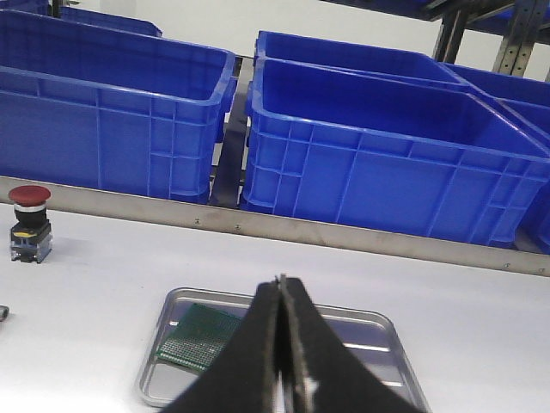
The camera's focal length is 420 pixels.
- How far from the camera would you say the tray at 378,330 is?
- The camera is 0.446 m from the tray at 378,330.
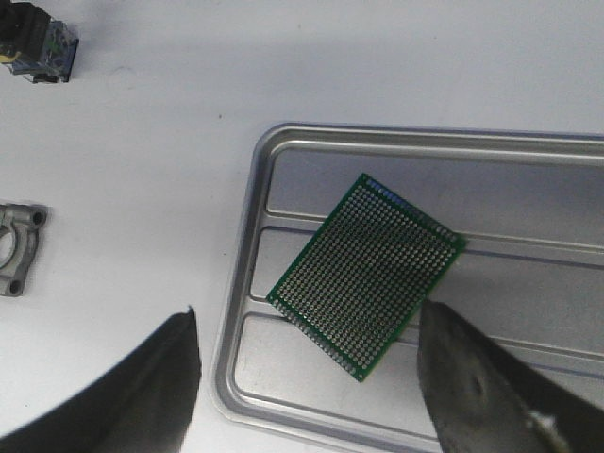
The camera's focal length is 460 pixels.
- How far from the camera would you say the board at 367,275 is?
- The camera is 0.222 m from the board at 367,275.
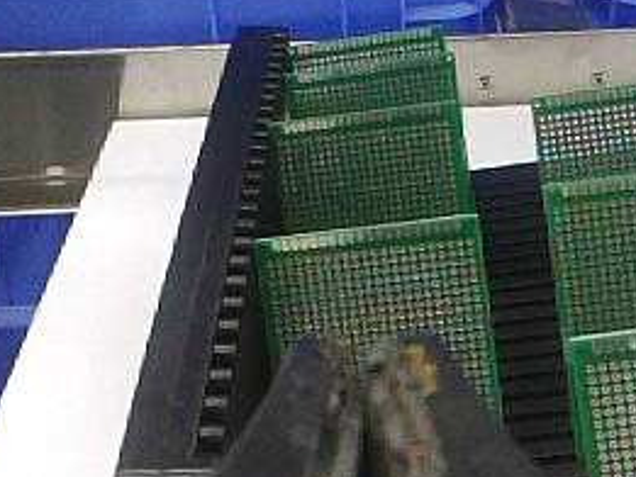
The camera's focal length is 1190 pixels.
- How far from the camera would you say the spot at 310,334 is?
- The camera is 0.326 m from the spot at 310,334.
